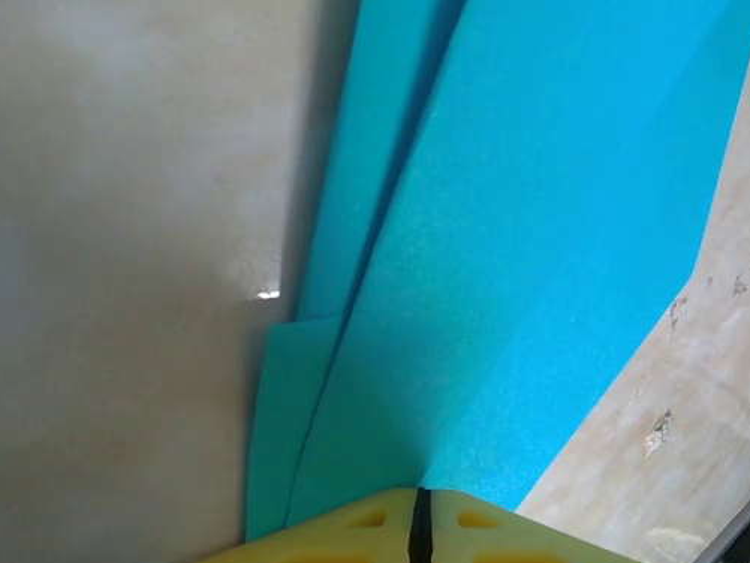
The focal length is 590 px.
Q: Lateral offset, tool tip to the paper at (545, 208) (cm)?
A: 1.9 cm right
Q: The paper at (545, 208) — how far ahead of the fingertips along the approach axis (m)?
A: About 0.016 m
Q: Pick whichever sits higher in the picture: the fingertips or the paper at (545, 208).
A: The paper at (545, 208)
